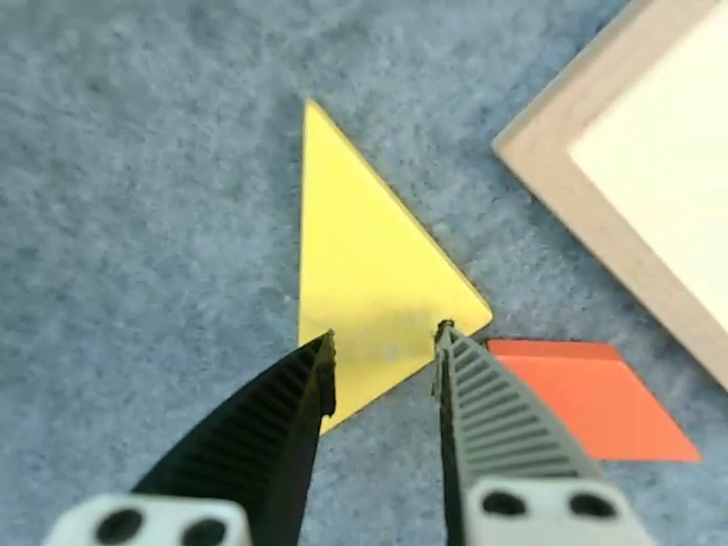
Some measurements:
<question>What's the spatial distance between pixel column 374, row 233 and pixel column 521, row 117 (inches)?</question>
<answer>1.6 in</answer>
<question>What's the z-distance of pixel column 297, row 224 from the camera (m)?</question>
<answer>0.125 m</answer>
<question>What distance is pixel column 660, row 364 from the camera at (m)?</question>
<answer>0.146 m</answer>
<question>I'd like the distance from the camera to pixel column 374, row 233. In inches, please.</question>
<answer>4.7 in</answer>
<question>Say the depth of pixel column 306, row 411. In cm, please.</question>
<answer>10.6 cm</answer>
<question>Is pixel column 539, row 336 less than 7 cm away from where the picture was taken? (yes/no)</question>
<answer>no</answer>
